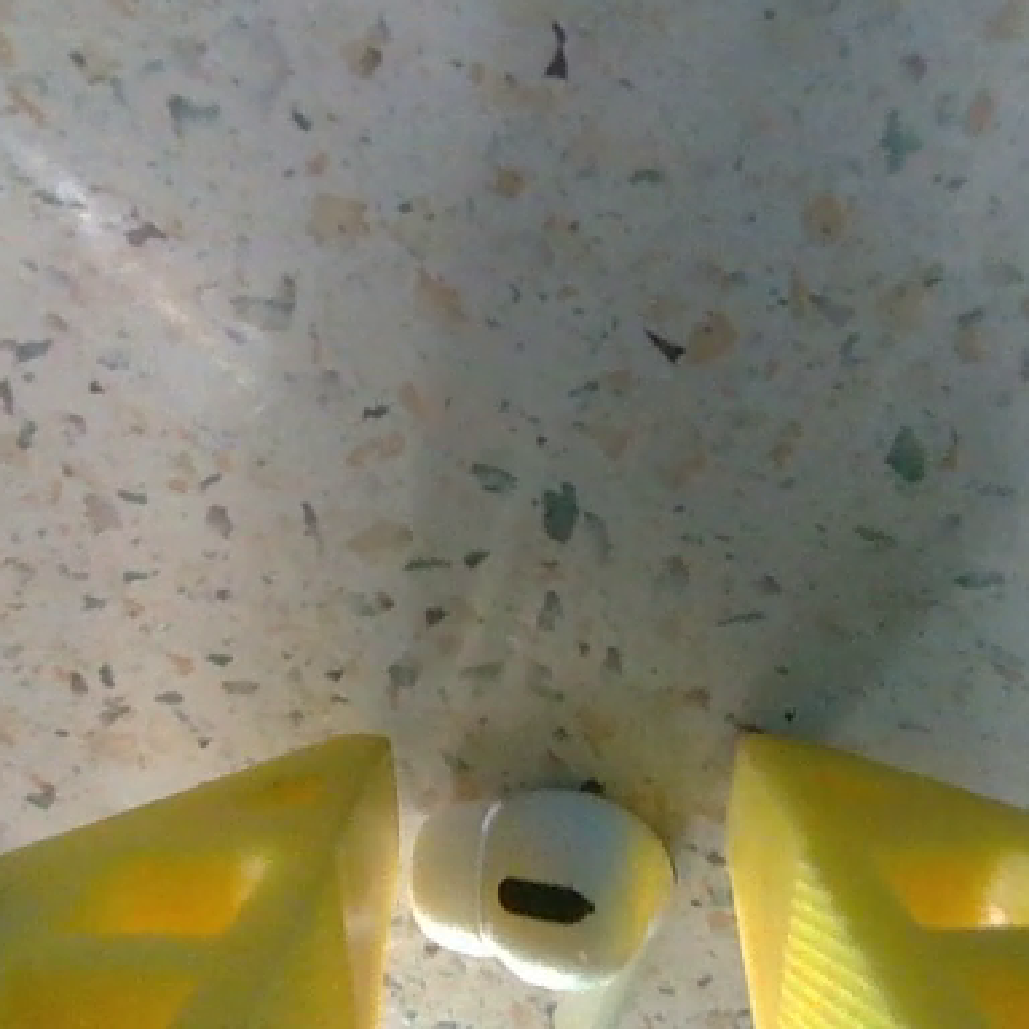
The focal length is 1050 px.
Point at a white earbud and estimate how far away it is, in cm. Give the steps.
Pixel: (542, 890)
Edges: (420, 831), (653, 927)
Size in the image = sqrt((653 - 420)**2 + (927 - 831)**2) = 252 px
Actual size ~ 2.2 cm
Distance from the camera = focal length * actual size / size in the image = 1050 * 2.2 / 252 = 9.2 cm
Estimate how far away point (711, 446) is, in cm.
7.9
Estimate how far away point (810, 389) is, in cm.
7.6
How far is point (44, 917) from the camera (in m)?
0.06
